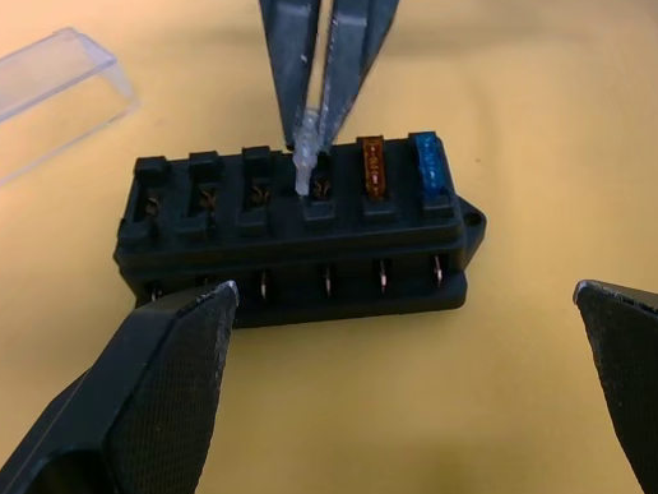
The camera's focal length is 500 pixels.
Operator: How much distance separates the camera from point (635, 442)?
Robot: Around 0.078 m
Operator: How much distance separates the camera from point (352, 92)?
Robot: Around 0.119 m
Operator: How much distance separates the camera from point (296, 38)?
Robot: Around 0.120 m
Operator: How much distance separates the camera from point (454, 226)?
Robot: Around 0.128 m
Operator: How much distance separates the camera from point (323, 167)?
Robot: Around 0.144 m
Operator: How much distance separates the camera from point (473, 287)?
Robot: Around 0.149 m
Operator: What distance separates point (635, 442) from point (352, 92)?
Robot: Around 0.091 m
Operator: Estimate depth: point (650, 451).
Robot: Around 0.074 m
